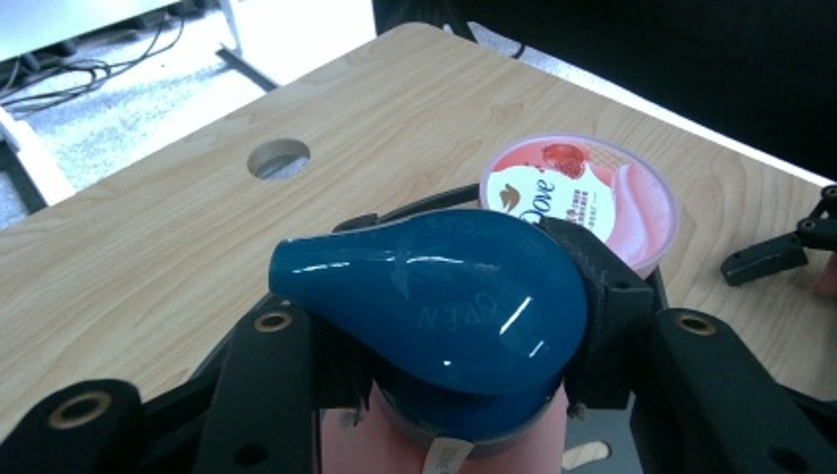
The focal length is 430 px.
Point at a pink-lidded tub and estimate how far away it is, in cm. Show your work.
Pixel: (561, 176)
Opposite edges: (498, 154), (675, 232)
Size in the image = sqrt((675 - 498)^2 + (232 - 154)^2) = 193 px
True size: about 9.3 cm
Distance from the camera = focal length * true size / size in the image = 430 * 9.3 / 193 = 20.7 cm
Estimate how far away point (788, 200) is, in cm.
30.7
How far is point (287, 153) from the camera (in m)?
0.356
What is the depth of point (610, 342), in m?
0.074
